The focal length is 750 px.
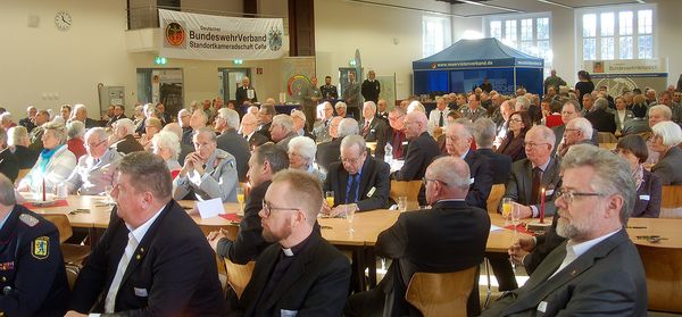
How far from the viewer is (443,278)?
12.3 feet

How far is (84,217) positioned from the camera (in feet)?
18.2

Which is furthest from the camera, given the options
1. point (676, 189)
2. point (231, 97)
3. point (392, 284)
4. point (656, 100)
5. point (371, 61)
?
point (371, 61)

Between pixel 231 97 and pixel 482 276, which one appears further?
pixel 231 97

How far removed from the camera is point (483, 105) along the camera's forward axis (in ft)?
55.6

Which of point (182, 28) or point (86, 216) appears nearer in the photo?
point (86, 216)

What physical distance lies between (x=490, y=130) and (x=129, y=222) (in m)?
4.04

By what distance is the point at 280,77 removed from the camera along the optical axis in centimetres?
2178

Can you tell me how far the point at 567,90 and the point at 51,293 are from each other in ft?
49.4

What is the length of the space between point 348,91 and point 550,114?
10643mm

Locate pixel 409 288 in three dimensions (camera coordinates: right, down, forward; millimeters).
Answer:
(342, 644, 3717)

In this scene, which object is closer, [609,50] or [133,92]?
[133,92]

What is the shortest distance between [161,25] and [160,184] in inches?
571

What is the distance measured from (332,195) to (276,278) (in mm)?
2301

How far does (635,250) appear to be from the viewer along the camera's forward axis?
258 centimetres

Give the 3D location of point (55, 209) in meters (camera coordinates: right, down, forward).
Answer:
(-2.26, 0.40, 5.91)

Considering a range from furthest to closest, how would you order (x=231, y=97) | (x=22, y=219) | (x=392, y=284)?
1. (x=231, y=97)
2. (x=392, y=284)
3. (x=22, y=219)

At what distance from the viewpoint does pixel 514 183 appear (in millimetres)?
5680

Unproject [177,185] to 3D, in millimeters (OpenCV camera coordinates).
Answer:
(-1336, 223, 6121)

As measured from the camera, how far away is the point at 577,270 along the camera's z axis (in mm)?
2570

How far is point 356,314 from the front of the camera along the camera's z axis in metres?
4.11

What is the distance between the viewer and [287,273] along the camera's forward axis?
2.98 metres

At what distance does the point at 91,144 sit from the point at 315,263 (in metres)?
4.49
